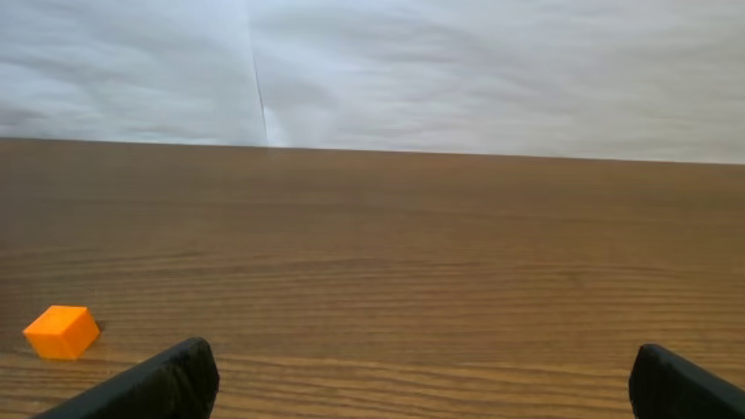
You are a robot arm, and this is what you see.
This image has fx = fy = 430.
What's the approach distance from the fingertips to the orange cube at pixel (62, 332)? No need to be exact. Roughly 0.15 m
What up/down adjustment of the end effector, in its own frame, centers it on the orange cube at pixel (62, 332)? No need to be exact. Down by 0.13 m
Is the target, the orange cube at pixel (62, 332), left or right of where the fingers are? Left
